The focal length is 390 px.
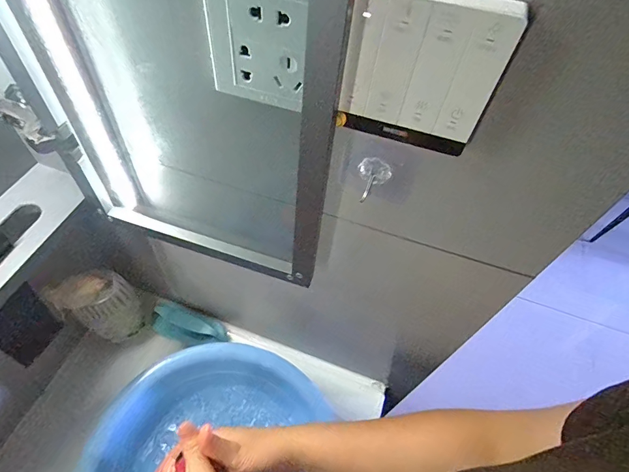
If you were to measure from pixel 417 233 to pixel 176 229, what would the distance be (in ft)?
0.802

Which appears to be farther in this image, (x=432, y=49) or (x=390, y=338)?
(x=390, y=338)

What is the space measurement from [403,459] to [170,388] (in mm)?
348

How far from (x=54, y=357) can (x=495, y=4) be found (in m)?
0.712

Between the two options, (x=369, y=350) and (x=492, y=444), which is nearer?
(x=492, y=444)

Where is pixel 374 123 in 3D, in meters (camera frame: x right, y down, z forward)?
(0.038, -0.072, 0.249)

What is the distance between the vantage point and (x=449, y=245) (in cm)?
33.9

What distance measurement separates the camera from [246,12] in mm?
222

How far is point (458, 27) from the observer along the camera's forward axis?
18.8cm

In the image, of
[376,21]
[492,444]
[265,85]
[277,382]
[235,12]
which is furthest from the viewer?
[277,382]

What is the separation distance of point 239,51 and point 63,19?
0.480 ft

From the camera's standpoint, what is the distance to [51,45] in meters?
0.280

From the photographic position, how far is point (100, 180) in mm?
387

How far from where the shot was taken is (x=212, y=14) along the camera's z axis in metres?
0.229

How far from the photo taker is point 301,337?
0.659 metres

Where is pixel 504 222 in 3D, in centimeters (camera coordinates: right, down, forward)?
(14.2, -1.0, 30.1)

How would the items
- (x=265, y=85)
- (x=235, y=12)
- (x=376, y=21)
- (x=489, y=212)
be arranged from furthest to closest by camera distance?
(x=489, y=212)
(x=265, y=85)
(x=235, y=12)
(x=376, y=21)

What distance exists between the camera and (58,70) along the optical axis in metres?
0.293

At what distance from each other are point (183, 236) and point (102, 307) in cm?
24.7

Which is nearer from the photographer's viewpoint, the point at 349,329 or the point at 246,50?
the point at 246,50

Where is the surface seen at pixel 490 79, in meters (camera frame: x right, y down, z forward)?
(0.091, -0.082, 0.206)

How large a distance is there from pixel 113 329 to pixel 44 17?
48.0 cm

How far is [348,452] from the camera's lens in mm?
408
